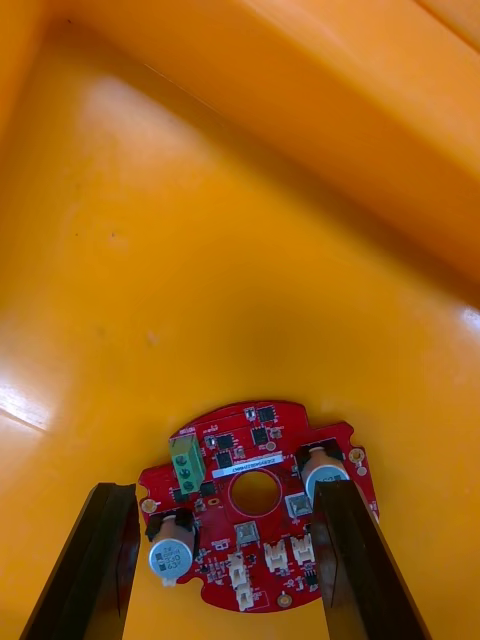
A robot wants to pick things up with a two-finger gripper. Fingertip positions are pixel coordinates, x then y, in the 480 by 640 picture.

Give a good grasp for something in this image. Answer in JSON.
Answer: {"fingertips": [[152, 474], [228, 439]]}

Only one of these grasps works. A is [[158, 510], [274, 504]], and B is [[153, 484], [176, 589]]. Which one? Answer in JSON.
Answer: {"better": "B", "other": "finger_hits_object"}

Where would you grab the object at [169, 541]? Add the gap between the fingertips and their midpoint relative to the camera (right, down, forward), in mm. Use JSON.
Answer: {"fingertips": [[111, 551], [236, 520]], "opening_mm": 51, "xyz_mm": [-22, 88, 152]}

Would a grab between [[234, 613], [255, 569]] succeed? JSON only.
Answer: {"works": false, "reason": "slips"}

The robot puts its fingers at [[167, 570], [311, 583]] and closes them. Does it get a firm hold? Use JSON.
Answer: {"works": false, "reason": "blocked"}

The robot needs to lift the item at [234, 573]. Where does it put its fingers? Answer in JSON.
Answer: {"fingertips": [[229, 530], [253, 621]]}

